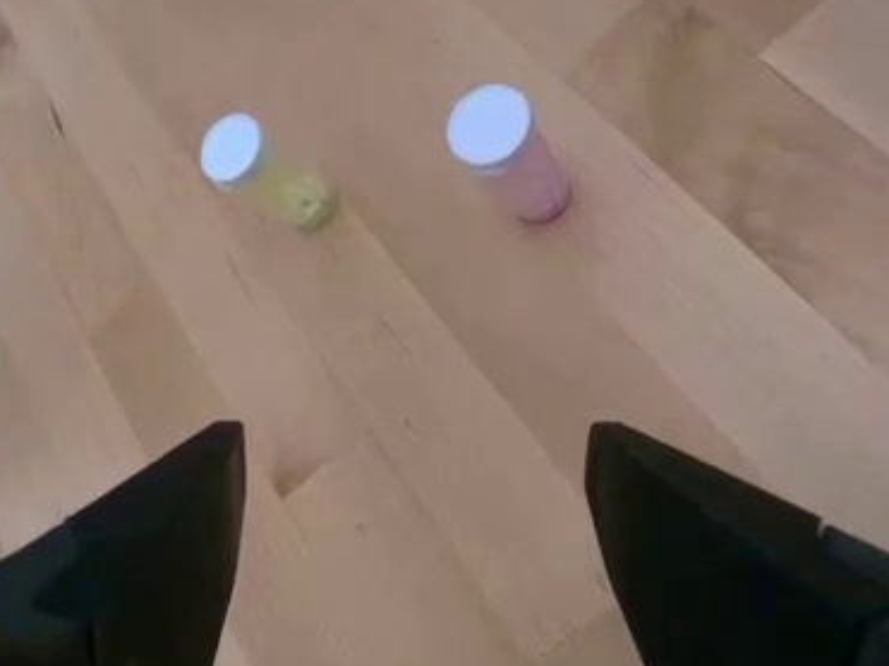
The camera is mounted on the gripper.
[request] Grasp planning: width of the pinkish bottle at (494,140)?
[reply] 0.022 m, roughly.
[request] Between the yellowish bottle at (245,168) and the pinkish bottle at (494,140), what's closest to the camera?
[reply] the pinkish bottle
